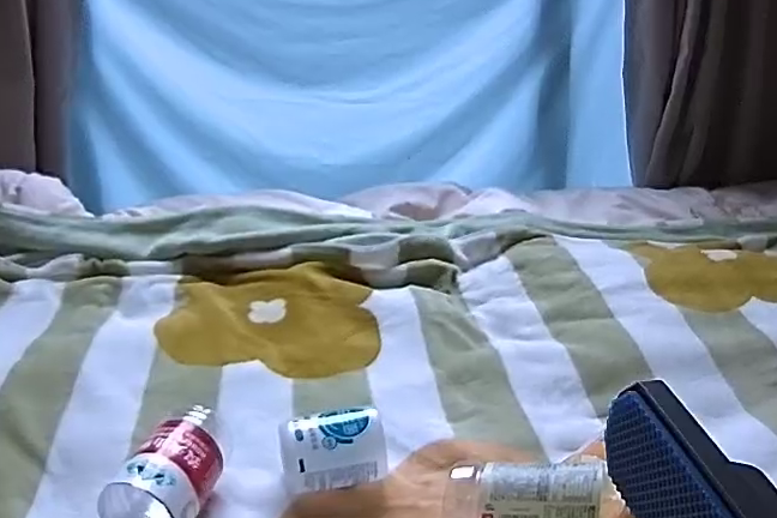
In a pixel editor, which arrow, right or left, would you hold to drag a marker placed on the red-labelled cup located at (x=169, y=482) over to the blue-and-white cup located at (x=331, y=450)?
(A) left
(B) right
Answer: B
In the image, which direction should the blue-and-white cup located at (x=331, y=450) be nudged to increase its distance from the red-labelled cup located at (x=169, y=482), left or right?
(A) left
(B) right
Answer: B
